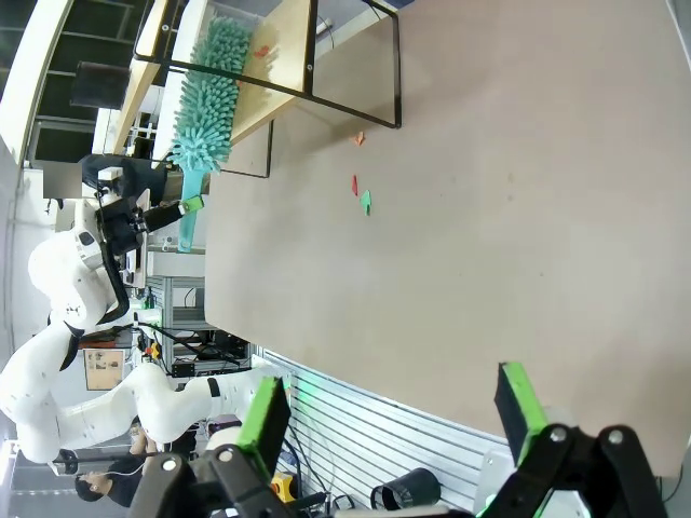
Is the fluffy teal duster at 204,104 nearer the camera than pixel 519,334, or is it the reverse?

pixel 519,334

Is pixel 42,28 nearer the camera than pixel 597,201, or is it the reverse?

pixel 597,201

Is pixel 641,113 nearer the camera than pixel 99,218, or is it the reverse?

pixel 641,113

Is pixel 39,84 nearer the camera than pixel 199,332, or is it the reverse?

pixel 199,332

How far from pixel 641,113 is the fluffy teal duster at 204,104? No need to be exact.

about 22 in

how far is it pixel 597,201 to pixel 42,28
No need to be exact.

about 249 in

How much distance lies between pixel 39,84 and pixel 199,332, point to point? No need to be exact.

about 176 in

